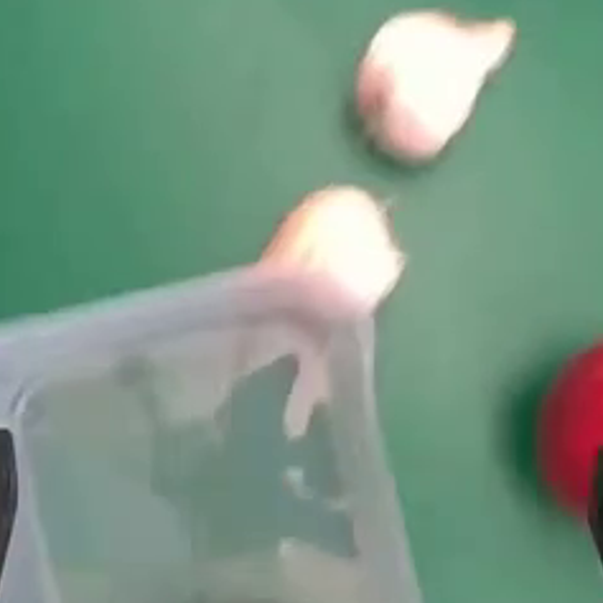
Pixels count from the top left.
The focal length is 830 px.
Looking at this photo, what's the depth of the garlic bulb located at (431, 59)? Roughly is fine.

Roughly 11in.

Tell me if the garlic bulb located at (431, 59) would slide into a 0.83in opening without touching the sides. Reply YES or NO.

NO.

